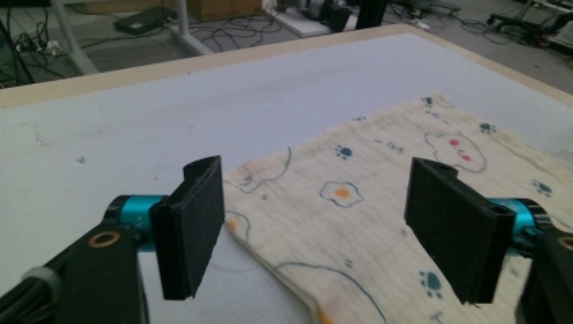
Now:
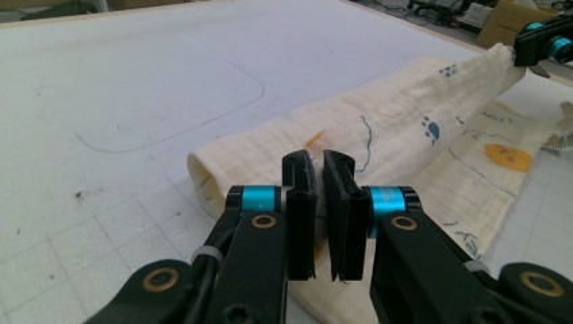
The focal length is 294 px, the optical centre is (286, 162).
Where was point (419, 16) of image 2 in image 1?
[501, 33]
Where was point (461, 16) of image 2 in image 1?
[553, 36]
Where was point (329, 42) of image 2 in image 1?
[436, 110]
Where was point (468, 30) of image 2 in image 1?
[560, 51]
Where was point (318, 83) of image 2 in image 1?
hidden
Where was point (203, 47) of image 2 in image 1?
[305, 115]
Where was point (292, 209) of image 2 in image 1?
on the gripper
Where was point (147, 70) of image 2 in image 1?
[254, 147]
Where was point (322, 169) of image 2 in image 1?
moved
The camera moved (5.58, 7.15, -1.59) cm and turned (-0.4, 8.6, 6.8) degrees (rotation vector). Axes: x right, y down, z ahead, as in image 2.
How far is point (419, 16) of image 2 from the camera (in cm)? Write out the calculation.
In image 1: (501, 33)
Lens distortion: small
Corrected for the turn = (501, 33) rotated by (0.4, -8.6, -6.8) degrees = (425, 22)
Disparity in x = 425 − 419 = 6 px, too small to triangulate
Depth ≈ 306.7 cm
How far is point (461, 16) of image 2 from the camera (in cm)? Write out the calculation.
In image 1: (553, 36)
Lens distortion: small
Corrected for the turn = (553, 36) rotated by (0.4, -8.6, -6.8) degrees = (468, 22)
Disparity in x = 468 − 461 = 7 px, too small to triangulate
Depth ≈ 294.6 cm
